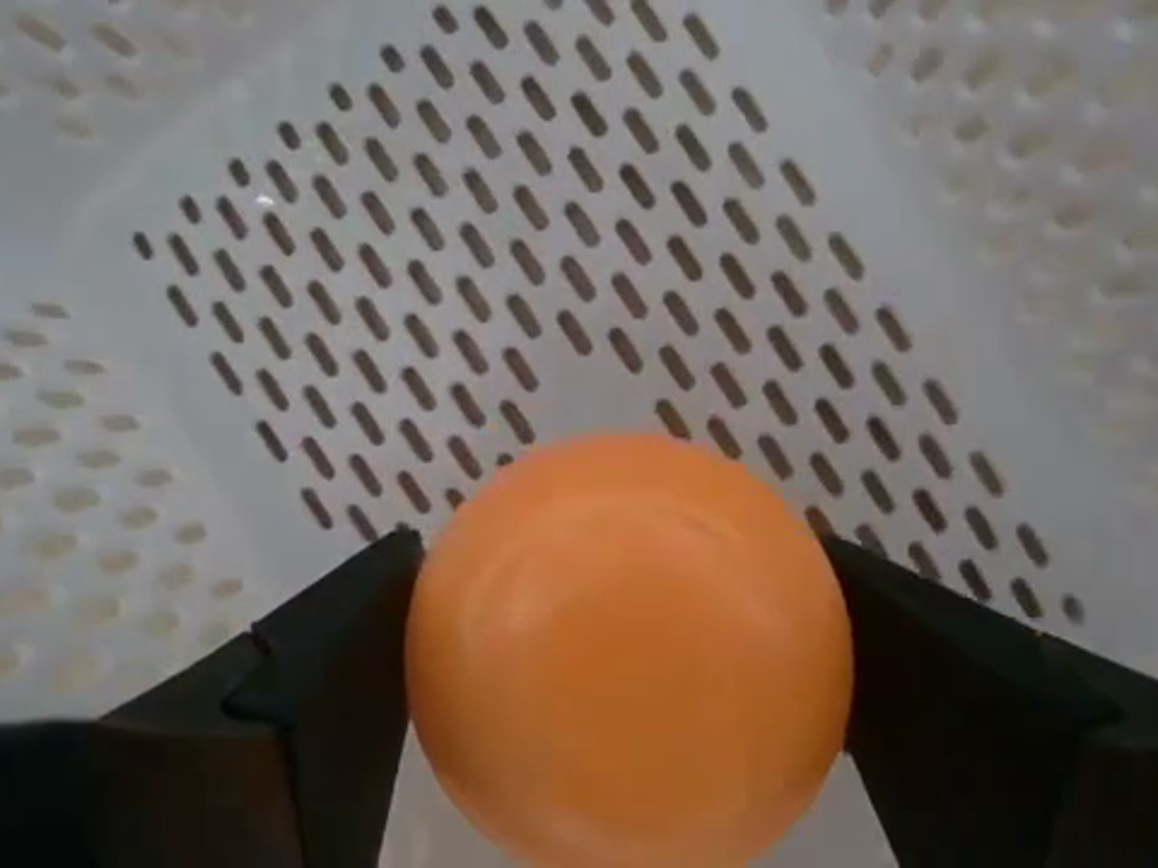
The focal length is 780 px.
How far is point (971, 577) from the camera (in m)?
0.12
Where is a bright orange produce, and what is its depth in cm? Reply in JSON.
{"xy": [626, 644], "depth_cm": 6.9}
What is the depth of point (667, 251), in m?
0.13
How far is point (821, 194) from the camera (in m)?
0.12
